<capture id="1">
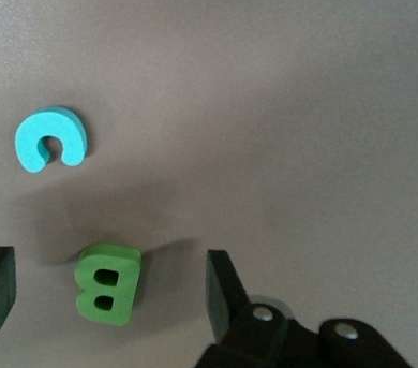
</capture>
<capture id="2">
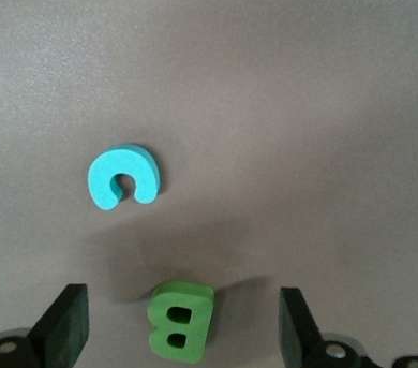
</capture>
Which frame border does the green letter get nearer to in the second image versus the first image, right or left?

right

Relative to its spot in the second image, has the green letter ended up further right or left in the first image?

left

